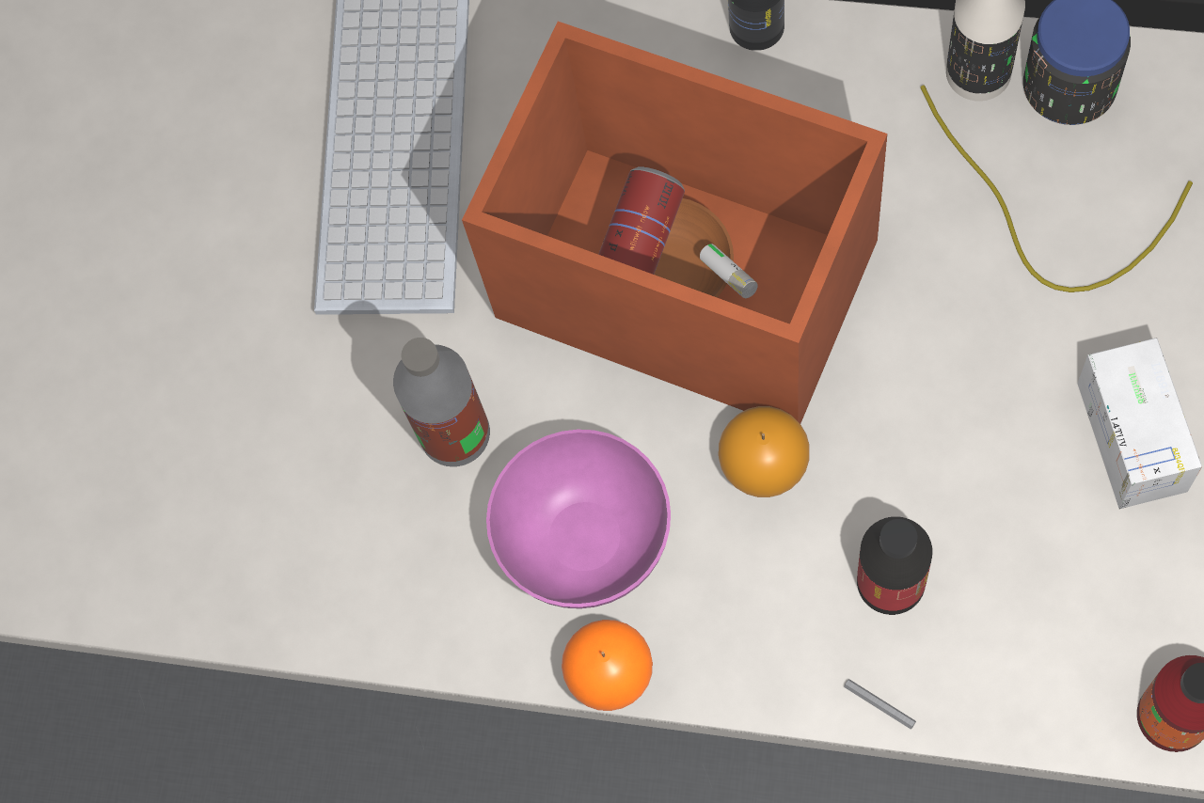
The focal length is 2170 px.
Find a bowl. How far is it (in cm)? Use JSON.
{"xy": [578, 518], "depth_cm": 193.5}
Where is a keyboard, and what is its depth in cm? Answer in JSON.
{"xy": [393, 158], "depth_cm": 205.6}
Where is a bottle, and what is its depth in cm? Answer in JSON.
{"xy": [441, 402], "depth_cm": 182.5}
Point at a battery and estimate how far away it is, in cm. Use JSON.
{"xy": [728, 271], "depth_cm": 194.8}
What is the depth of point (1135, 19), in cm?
227.3
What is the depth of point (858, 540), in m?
1.91
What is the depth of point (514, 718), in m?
2.50
